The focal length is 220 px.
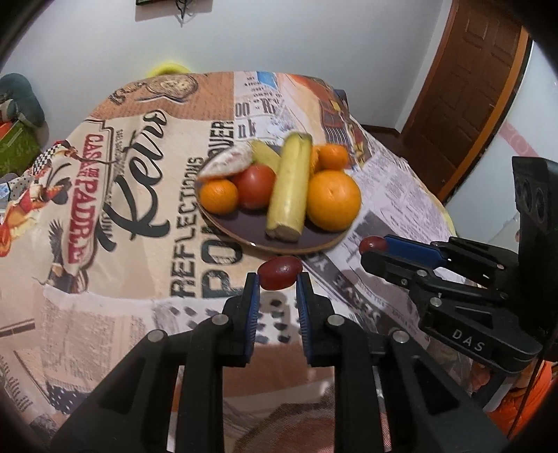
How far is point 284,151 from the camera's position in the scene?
210mm

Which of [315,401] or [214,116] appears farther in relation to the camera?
[214,116]

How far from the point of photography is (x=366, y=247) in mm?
153

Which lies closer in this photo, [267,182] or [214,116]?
[267,182]

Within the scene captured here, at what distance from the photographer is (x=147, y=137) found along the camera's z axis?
0.27 meters

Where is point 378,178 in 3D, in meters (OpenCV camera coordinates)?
(0.165, -0.077, 0.328)

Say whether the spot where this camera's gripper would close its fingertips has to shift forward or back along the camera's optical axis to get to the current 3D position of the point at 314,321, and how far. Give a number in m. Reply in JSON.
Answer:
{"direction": "back", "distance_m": 0.051}

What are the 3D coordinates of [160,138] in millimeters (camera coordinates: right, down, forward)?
(-191, -138, 287)

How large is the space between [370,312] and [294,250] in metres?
0.10

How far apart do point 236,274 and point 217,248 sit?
0.03 metres

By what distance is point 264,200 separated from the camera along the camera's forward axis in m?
0.21

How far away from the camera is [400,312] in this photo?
0.627 feet

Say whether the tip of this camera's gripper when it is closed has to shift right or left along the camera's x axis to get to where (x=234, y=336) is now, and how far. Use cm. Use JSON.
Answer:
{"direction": "left", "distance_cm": 1.7}

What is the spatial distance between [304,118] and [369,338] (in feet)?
1.34

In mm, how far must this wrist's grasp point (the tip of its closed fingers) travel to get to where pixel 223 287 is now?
69

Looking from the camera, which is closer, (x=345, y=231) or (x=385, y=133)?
(x=345, y=231)

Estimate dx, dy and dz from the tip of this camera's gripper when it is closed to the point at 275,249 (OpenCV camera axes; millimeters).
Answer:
(-4, -13, 58)

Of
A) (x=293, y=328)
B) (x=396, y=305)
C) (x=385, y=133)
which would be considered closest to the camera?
(x=293, y=328)

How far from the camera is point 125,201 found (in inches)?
8.14

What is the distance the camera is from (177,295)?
0.16m

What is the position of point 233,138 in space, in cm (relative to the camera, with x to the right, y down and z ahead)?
(-7.8, -14.6, 33.9)

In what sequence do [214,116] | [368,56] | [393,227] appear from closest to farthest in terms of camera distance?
[393,227]
[214,116]
[368,56]

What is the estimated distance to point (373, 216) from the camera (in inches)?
10.69

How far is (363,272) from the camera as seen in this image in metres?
0.22

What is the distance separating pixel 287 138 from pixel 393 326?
0.23 metres

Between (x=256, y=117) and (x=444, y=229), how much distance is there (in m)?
0.40

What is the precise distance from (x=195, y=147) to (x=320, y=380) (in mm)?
339
